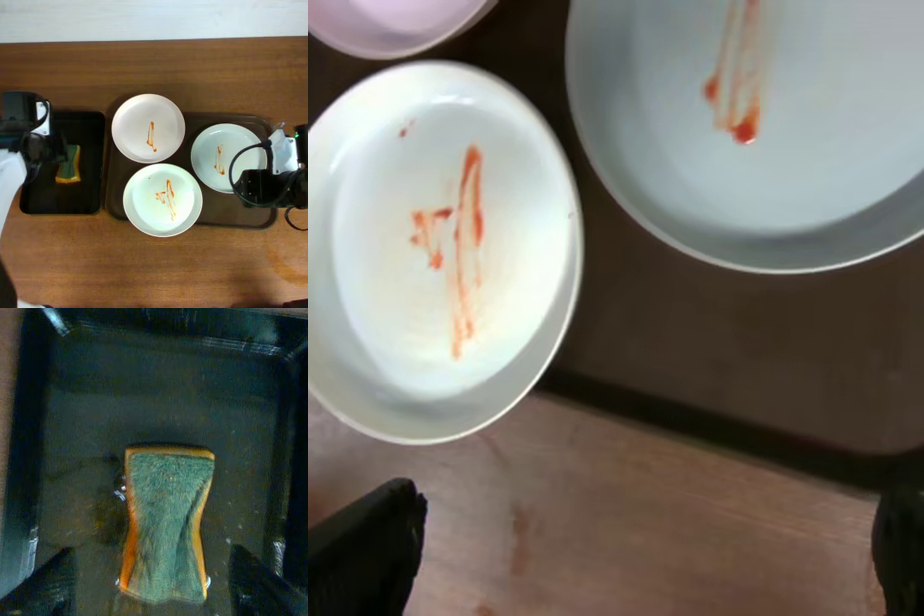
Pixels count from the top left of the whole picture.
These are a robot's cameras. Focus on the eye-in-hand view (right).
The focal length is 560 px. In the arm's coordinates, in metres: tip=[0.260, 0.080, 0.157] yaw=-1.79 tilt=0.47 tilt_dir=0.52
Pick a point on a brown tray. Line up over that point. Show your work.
Brown tray: at (789, 385)
Going straight down, the gripper lands at: (764, 352)
Error right in the picture ≈ 0.012 m
Error up in the picture ≈ -0.015 m
Picture right, in the arm's axes = (cos(yaw), sin(yaw)) = (cos(-1.79), sin(-1.79)) = (-0.217, -0.976)
Picture up, in the arm's axes = (-sin(yaw), cos(yaw)) = (0.976, -0.217)
Move = error right × picture right + error up × picture up = 0.012 × (-0.217, -0.976) + (-0.015) × (0.976, -0.217) = (-0.017, -0.008) m
Goal = tip + move = (0.260, 0.080) + (-0.017, -0.008) = (0.243, 0.072) m
Distance to move = √((-0.017)² + (-0.008)²) = 0.019 m
Lined up already (within 0.02 m)? 0.019 < 0.02, so yes
